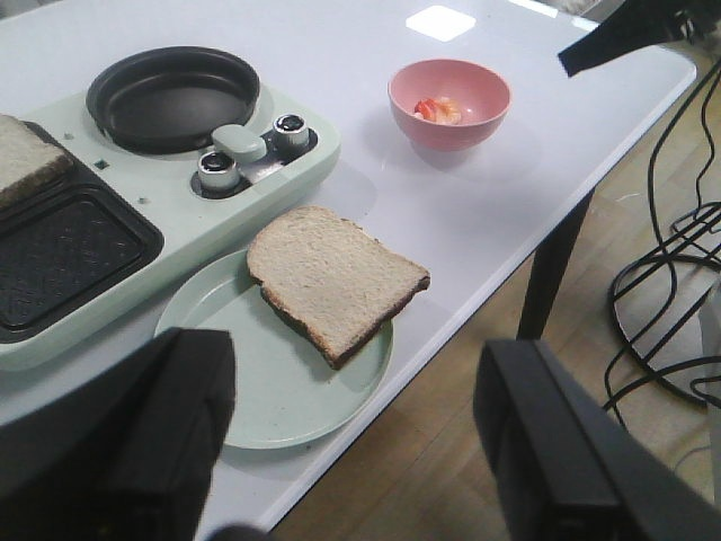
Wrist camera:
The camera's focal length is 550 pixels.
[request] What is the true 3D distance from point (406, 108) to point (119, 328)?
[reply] ~38.3 centimeters
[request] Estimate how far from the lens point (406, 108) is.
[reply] 63.8 centimeters.
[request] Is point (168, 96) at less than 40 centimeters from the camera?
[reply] no
